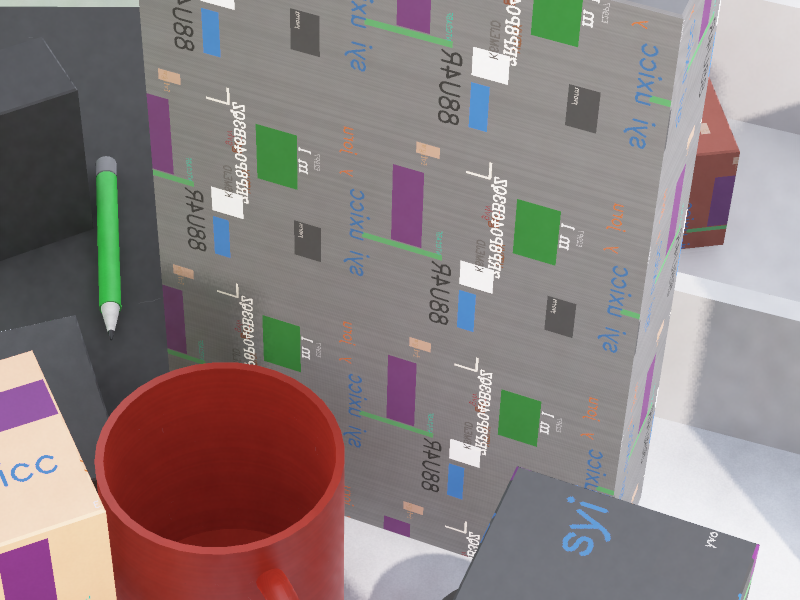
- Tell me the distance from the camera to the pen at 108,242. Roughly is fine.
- 37 in.
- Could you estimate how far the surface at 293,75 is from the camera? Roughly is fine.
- 28 in.
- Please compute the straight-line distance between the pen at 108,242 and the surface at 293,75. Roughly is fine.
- 11 in.
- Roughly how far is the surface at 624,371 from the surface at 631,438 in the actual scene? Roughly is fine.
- 2 in.
